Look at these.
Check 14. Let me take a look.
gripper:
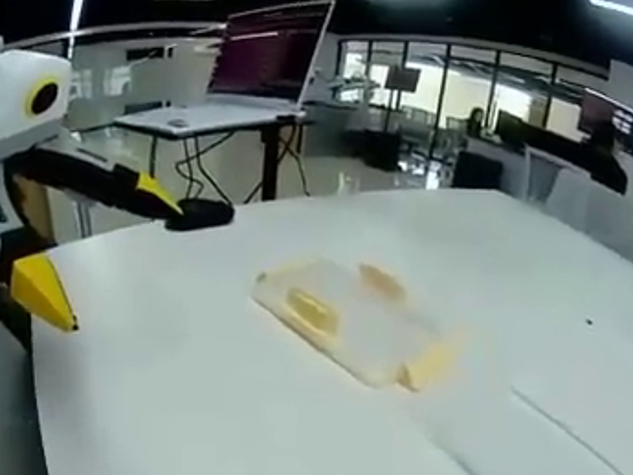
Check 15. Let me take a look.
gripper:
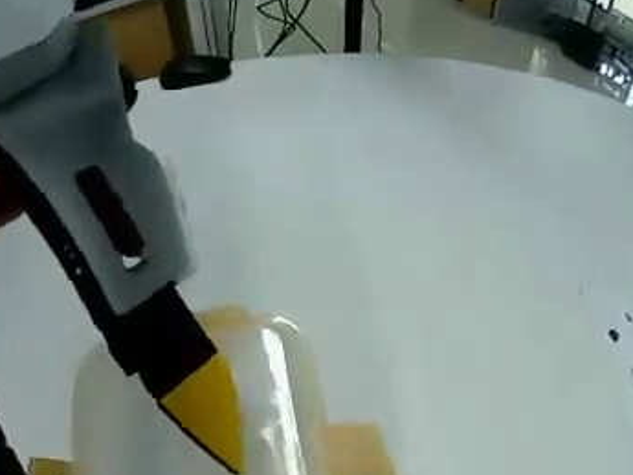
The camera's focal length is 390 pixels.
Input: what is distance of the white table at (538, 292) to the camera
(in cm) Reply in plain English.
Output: About 25.9 cm from the camera.
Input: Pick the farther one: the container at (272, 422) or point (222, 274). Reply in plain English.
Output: Farther: point (222, 274)
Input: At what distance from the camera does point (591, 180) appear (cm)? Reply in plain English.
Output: Somewhere near 37.3 cm.
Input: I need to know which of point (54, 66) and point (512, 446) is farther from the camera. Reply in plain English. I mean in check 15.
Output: Point (512, 446) is further.
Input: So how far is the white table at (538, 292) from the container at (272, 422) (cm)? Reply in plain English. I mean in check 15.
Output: It comes to 21.6 cm.
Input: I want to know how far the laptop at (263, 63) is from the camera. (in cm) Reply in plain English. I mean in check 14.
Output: It's roughly 74.0 cm from the lens.
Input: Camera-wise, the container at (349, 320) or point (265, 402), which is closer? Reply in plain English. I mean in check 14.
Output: The closer one is point (265, 402).
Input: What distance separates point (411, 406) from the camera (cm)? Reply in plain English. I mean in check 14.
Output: Maybe 25.8 cm.
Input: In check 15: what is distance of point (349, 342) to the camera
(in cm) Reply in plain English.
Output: Maybe 23.0 cm.
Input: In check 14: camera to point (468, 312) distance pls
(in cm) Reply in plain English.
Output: Approximately 39.4 cm.
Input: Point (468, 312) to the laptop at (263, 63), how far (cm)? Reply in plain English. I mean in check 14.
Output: Close to 62.3 cm.
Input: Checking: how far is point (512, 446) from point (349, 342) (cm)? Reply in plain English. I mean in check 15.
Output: Looks like 12.1 cm.
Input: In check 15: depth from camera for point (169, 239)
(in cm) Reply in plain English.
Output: 8.6 cm from the camera.
